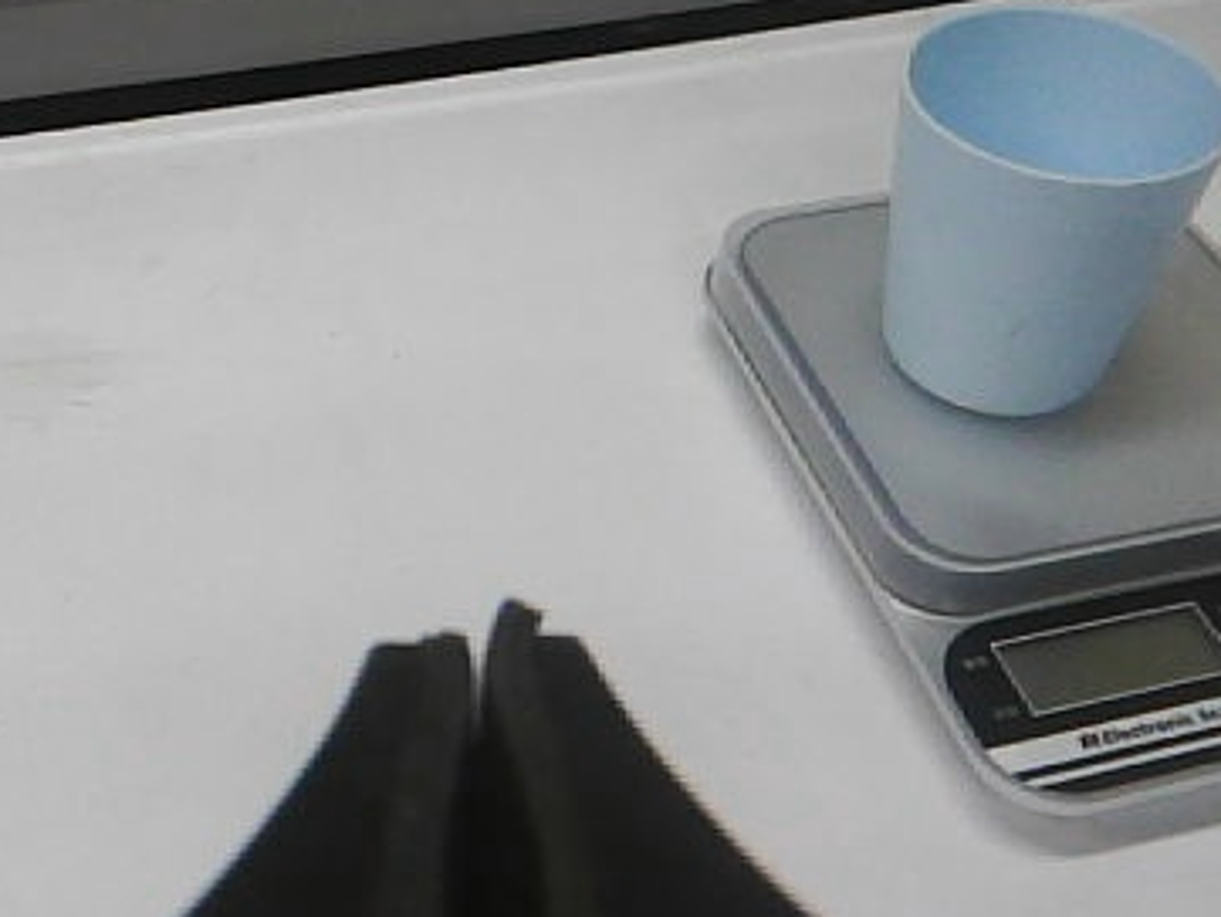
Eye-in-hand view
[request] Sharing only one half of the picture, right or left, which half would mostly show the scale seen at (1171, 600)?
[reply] right
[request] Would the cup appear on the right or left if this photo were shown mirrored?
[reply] left
